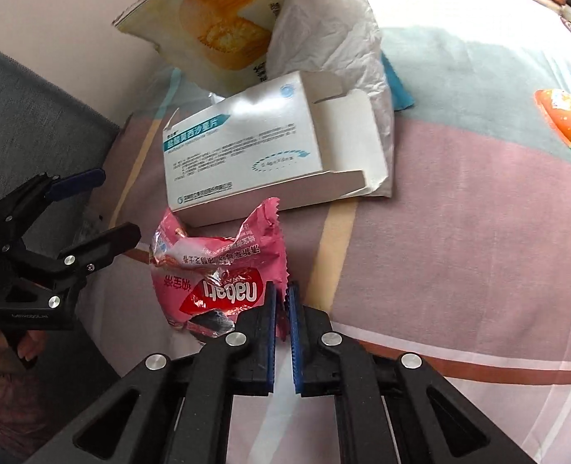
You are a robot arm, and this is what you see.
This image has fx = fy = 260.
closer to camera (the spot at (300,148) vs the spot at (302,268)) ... The spot at (300,148).
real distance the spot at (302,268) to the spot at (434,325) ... 82mm.
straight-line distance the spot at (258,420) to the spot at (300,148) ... 164mm.
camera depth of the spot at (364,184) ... 124mm.
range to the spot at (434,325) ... 114mm.
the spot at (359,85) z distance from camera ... 117mm.
